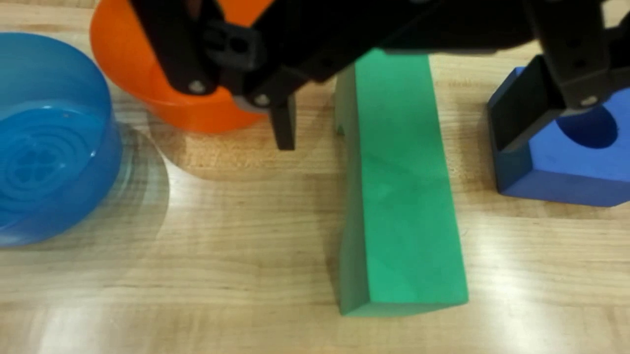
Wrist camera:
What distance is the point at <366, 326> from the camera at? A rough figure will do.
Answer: 23 cm
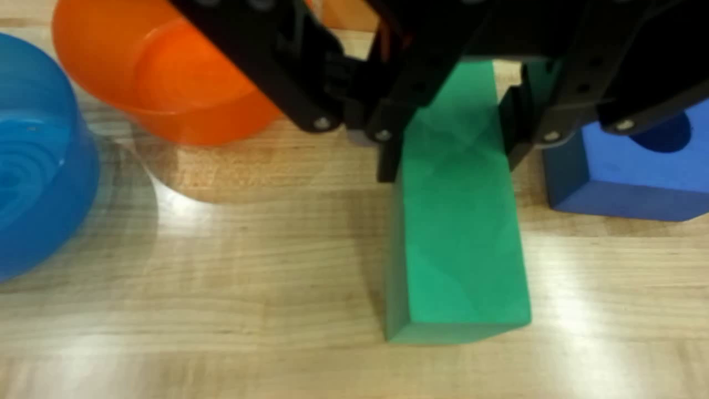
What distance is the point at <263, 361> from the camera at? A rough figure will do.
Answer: 19 cm
